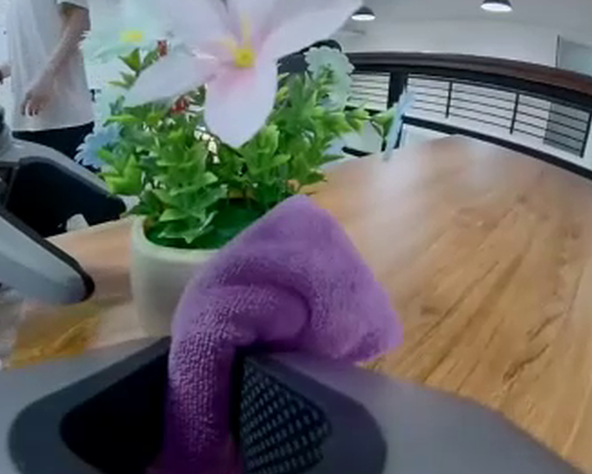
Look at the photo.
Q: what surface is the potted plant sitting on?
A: a wood-grain tabletop
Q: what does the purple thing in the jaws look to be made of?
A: fuzzy towel fabric, like microfiber
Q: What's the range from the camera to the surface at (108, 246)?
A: About 24.7 cm.
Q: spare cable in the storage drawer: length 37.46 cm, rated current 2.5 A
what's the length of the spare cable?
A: The spare cable is 37.46 cm long.
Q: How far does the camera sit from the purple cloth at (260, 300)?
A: The purple cloth at (260, 300) sits about 9.5 cm away.
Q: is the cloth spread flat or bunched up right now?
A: It's bunched and folded over, held between the gripper jaws.
